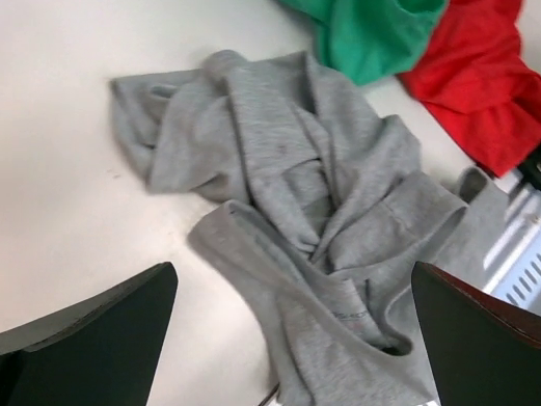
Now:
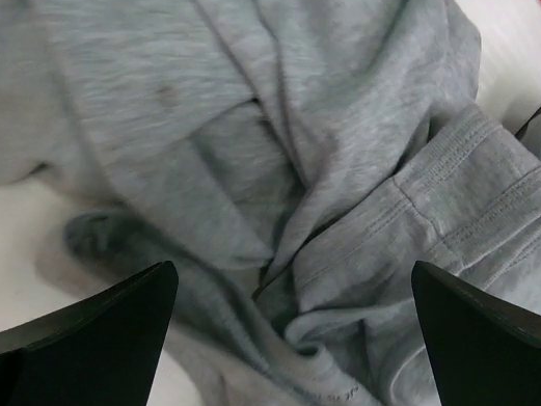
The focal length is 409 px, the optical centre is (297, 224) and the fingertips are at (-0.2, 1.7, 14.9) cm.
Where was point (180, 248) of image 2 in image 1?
[276, 225]
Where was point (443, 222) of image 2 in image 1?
[408, 222]
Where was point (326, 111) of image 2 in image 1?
[353, 161]
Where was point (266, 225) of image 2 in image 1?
[315, 225]
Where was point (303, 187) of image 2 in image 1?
[335, 207]
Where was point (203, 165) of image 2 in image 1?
[288, 189]
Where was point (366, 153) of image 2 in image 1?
[369, 188]
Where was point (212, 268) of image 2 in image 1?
[288, 242]
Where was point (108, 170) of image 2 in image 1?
[252, 178]
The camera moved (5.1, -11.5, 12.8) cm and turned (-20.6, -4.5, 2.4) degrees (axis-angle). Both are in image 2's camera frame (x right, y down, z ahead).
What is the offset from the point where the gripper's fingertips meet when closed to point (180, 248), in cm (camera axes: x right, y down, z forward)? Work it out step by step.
Match in image 1: (276, 225)
Lens distortion: small
Corrected for the turn = (276, 225) rotated by (20.6, 4.5, -2.4) degrees = (305, 72)
Shift in y = 72 - 248 = -176 px
Pixels from centre = 72 - 224 = -152 px
Depth = (focal length × move down - pixels from centre × move ahead) / shift = (409 × (-11.5) - (-152) × 12.8) / (-176) = (-4703.5 - (-1945.6)) / (-176) = -2757.9 / (-176) = 15.7 cm
Right of the camera = (x - centre x) × depth / focal length = (180 - 297) × 15.7 / 409 = -4.5 cm
Down from the camera = (y - centre y) × depth / focal length = (248 - 224) × 15.7 / 409 = 0.9 cm
From the fingertips = (right, down, depth) - fingertips = (-4.5, 0.9, 15.7) - (-0.2, 1.7, 14.9) = (-4.3, -0.8, 0.8) cm
Between the fingers? maybe
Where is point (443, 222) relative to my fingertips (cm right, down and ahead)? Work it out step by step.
Match in image 1: (408, 222)
Lens distortion: small
Corrected for the turn = (408, 222) rotated by (20.6, 4.5, -2.4) degrees = (450, 60)
Shift in y = 60 - 222 = -162 px
Pixels from centre = 60 - 224 = -164 px
Depth = (focal length × move down - pixels from centre × move ahead) / shift = (409 × (-11.5) - (-164) × 12.8) / (-162) = (-4703.5 - (-2099.2)) / (-162) = -2604.3 / (-162) = 16.1 cm
Right of the camera = (x - centre x) × depth / focal length = (443 - 297) × 16.1 / 409 = 5.7 cm
Down from the camera = (y - centre y) × depth / focal length = (222 - 224) × 16.1 / 409 = -0.1 cm
From the fingertips = (right, down, depth) - fingertips = (5.7, -0.1, 16.1) - (-0.2, 1.7, 14.9) = (5.9, -1.8, 1.2) cm
Between the fingers? no
